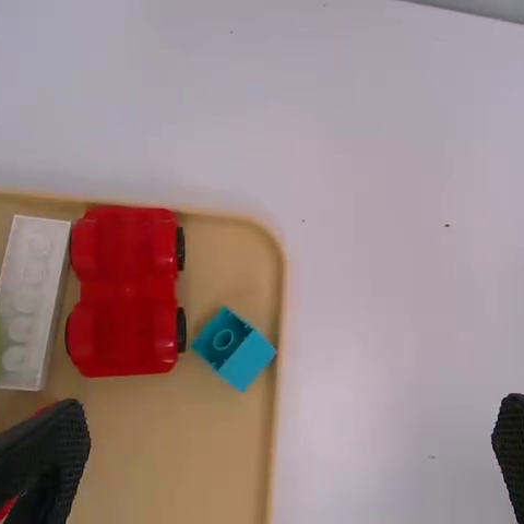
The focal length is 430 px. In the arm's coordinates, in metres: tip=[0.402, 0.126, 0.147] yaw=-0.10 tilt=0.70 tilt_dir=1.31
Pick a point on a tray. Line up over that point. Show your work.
Tray: at (270, 432)
Where the gripper would land: (255, 387)
Gap right in the picture ≈ 0.010 m
Gap up in the picture ≈ -0.028 m
Picture right, in the arm's axes = (cos(yaw), sin(yaw)) = (cos(-0.10), sin(-0.10)) = (0.995, -0.100)
Picture up, in the arm's axes = (-sin(yaw), cos(yaw)) = (0.100, 0.995)
Move = gap right · picture right + gap up · picture up = 0.010 · (0.995, -0.100) + (-0.028) · (0.100, 0.995) = (0.007, -0.029) m
New position = tip + move = (0.402, 0.126) + (0.007, -0.029) = (0.409, 0.097) m
Distance to move = √(0.007² + (-0.029)²) = 0.030 m
Lined up before the move (within 0.02 m)? 0.030 ≥ 0.02, so no
